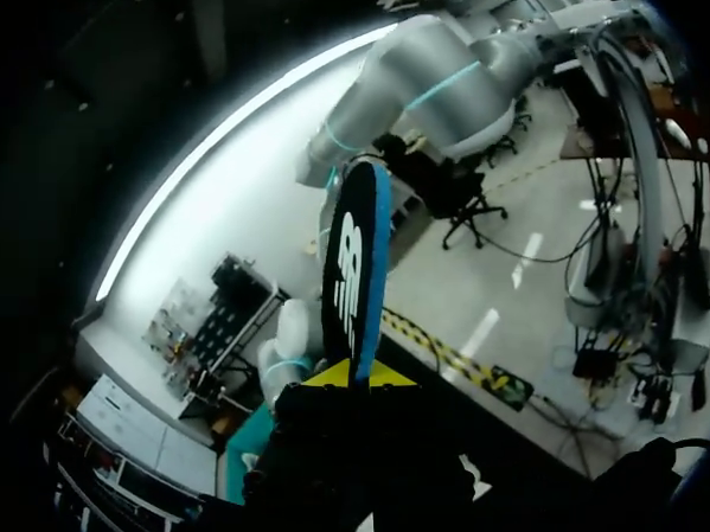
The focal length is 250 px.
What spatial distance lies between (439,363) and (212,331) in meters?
2.365

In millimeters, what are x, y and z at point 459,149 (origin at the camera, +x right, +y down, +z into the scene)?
(120, -135, 250)

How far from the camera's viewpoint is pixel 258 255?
112.95 inches

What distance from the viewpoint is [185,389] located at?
2.545 meters

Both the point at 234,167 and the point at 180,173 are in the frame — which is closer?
the point at 180,173

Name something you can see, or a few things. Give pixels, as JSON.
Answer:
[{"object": "insole", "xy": [353, 251]}]

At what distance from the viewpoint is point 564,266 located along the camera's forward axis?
1127 millimetres

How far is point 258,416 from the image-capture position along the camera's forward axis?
2.148 ft

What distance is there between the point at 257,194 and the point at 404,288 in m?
1.998

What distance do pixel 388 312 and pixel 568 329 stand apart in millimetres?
1561

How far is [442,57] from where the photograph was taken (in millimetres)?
178

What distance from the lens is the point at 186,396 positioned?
2.484 meters

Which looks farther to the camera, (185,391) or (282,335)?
(185,391)

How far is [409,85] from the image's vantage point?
21.4 centimetres

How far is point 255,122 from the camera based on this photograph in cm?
261.3

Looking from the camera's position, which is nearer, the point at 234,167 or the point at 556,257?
the point at 556,257

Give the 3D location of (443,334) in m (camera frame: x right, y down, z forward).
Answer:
(0.593, 0.461, 1.560)

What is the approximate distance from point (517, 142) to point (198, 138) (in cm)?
390.6
